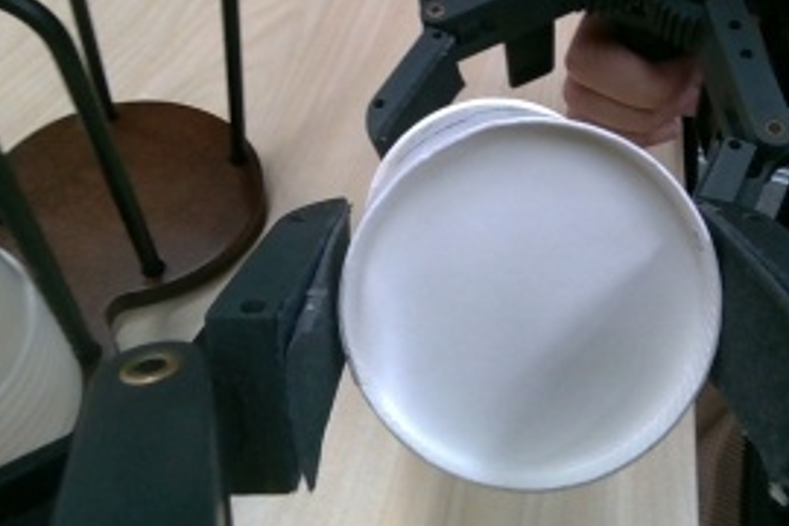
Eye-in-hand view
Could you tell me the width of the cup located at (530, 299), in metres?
0.050 metres
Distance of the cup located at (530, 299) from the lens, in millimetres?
87 millimetres
